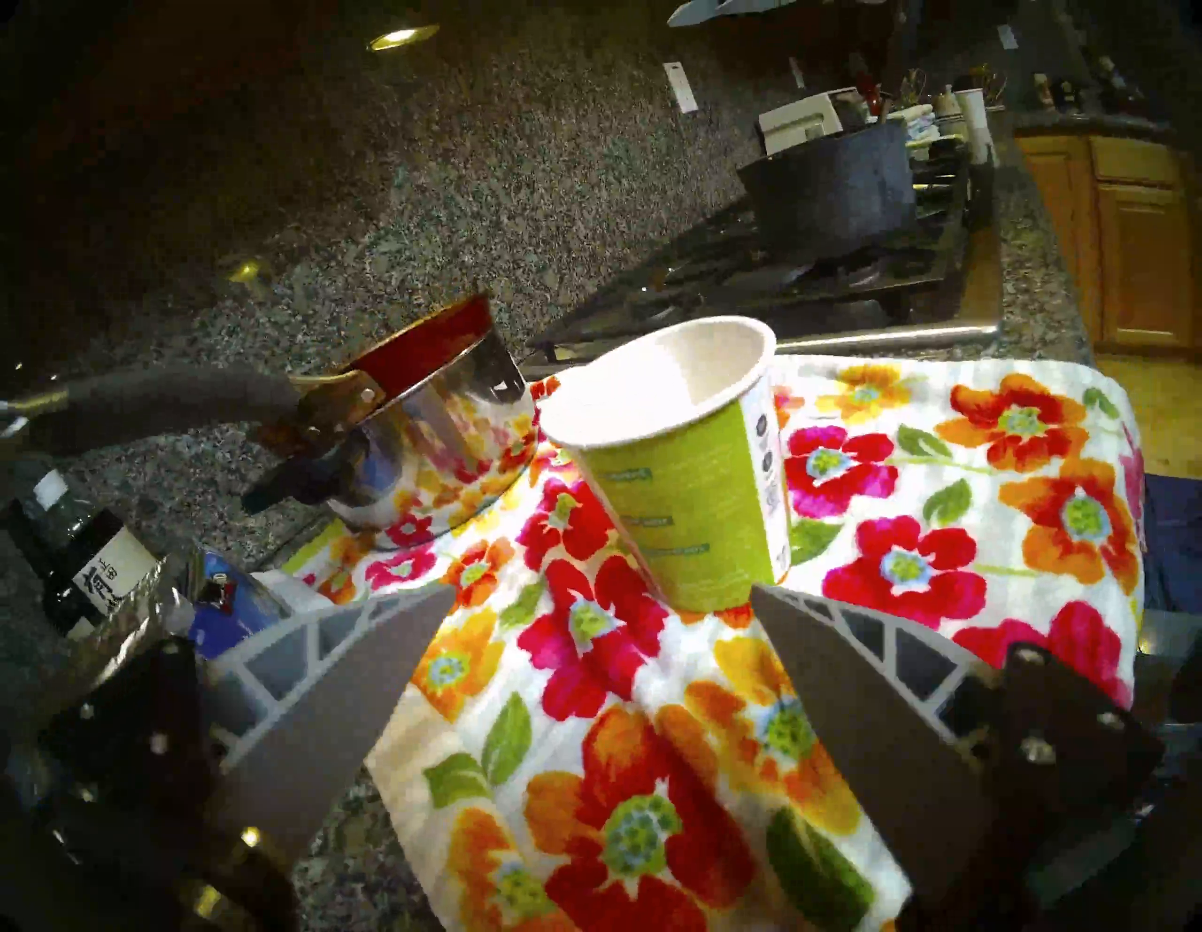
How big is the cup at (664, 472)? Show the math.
Physical size: about 11.6 cm
Edges: (654, 332), (674, 608)
Size in the image = sqrt((674 - 654)^2 + (608 - 332)^2) = 277 px
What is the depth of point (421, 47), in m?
0.505
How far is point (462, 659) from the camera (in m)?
0.214
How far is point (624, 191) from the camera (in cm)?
78.4
